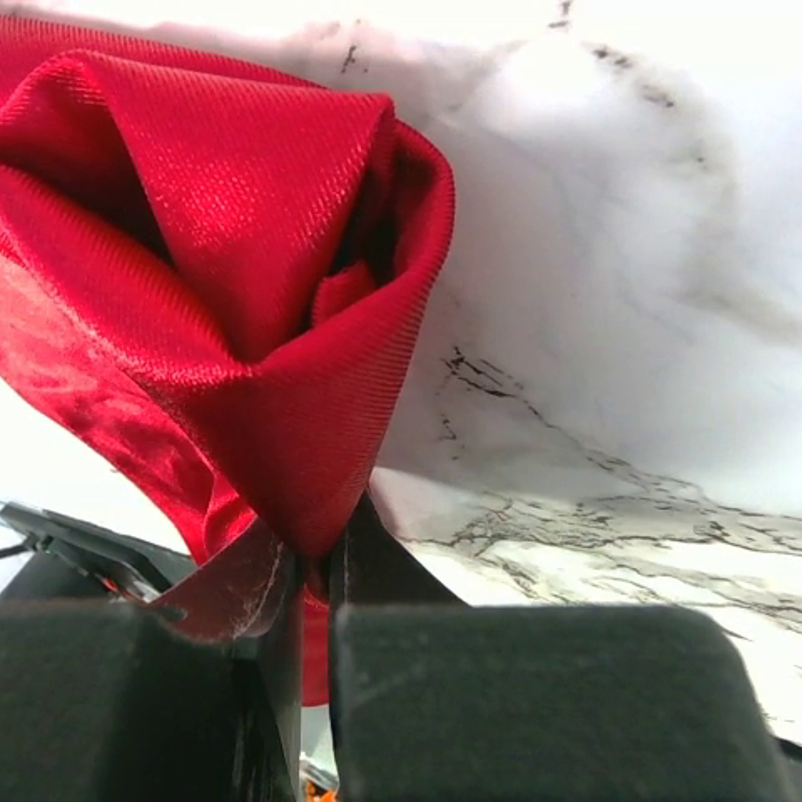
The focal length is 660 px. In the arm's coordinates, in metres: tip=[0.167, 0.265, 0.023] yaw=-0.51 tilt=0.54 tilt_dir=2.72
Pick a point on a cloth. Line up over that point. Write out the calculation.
Cloth: pixel (186, 243)
Where the gripper would land: (353, 450)
Gap right in the image ≈ -0.007 m
Gap up in the image ≈ 0.078 m
Image right, in the arm's axes = (cos(yaw), sin(yaw)) = (cos(-0.51), sin(-0.51)) = (0.873, -0.488)
Image up, in the arm's axes = (-sin(yaw), cos(yaw)) = (0.488, 0.873)
Move = gap right · image right + gap up · image up = -0.007 · (0.873, -0.488) + 0.078 · (0.488, 0.873) = (0.032, 0.072) m
Goal = tip + move = (0.167, 0.265) + (0.032, 0.072) = (0.199, 0.337) m
Length of the move = √(0.032² + 0.072²) = 0.079 m
Already lined up (within 0.02 m)? 0.079 ≥ 0.02, so no
